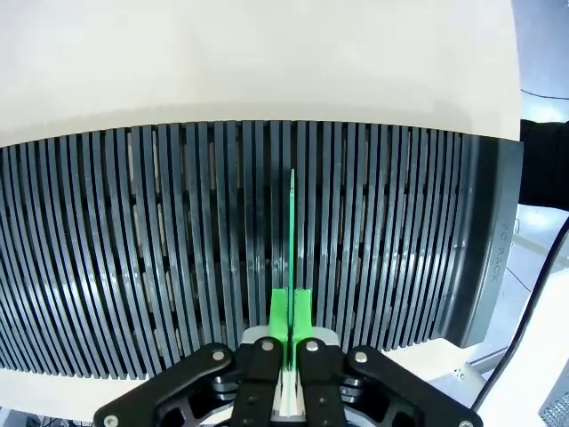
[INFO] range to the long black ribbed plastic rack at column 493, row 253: 21 centimeters
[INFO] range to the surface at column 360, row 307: 22 centimeters
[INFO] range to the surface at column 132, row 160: 16 centimeters
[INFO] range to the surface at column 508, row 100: 23 centimeters
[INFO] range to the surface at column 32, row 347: 18 centimeters
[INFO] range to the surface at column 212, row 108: 18 centimeters
